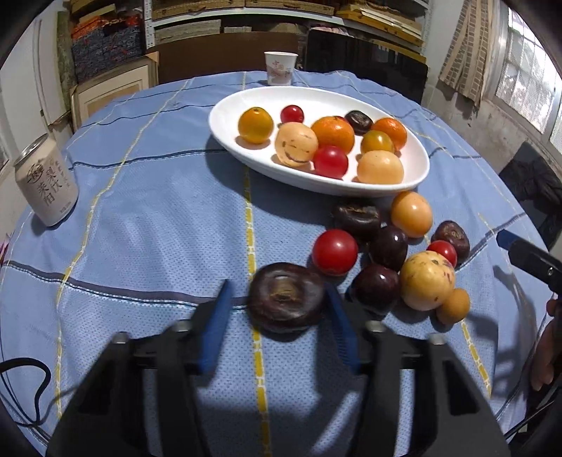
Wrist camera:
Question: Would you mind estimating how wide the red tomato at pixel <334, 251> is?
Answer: 2.8 cm

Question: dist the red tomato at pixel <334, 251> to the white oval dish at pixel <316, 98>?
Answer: 28.0 cm

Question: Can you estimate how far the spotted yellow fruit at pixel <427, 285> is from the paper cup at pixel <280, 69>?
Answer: 47.3 cm

